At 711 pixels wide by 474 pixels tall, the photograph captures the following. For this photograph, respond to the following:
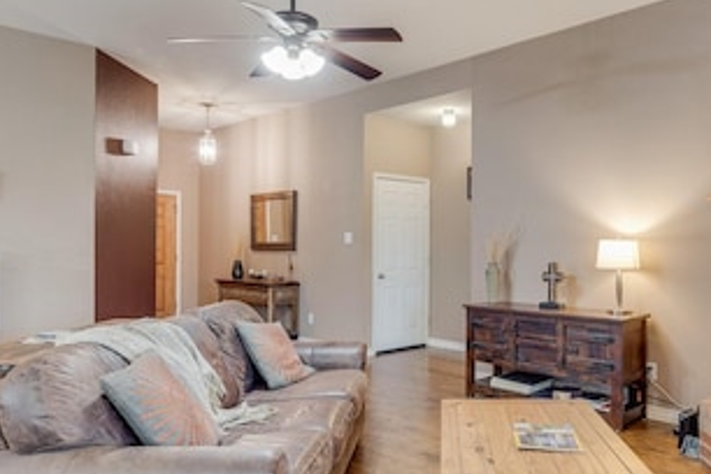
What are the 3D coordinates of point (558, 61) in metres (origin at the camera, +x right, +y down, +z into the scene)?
(1.58, -1.34, 4.49)

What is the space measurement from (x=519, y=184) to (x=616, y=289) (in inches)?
48.5

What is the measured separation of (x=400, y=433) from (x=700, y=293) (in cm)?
209

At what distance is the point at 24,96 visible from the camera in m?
5.03

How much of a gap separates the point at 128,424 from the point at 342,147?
4722mm

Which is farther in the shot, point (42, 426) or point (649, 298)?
point (649, 298)

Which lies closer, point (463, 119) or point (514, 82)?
point (514, 82)

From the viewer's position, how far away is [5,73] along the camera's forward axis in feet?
16.3

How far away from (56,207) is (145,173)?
1035mm

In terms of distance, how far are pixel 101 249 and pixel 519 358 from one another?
11.9ft

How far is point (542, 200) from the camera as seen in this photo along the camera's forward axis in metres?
4.63

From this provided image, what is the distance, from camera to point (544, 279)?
445 cm

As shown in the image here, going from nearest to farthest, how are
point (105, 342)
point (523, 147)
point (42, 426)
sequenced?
1. point (42, 426)
2. point (105, 342)
3. point (523, 147)

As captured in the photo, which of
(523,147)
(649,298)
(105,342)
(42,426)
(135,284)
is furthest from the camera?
(135,284)

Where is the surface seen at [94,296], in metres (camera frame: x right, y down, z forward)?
(-2.14, 0.50, 5.36)

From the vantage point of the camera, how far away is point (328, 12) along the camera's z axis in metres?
4.22

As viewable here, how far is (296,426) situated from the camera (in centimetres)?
259

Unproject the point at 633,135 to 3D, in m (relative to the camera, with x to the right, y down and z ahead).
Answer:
(1.95, -0.70, 4.01)

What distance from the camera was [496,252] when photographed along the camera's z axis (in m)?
4.92

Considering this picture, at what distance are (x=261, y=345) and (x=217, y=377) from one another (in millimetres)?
484

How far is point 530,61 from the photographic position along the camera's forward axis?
4707 mm

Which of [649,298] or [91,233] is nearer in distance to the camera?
[649,298]

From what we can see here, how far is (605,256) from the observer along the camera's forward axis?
3823mm
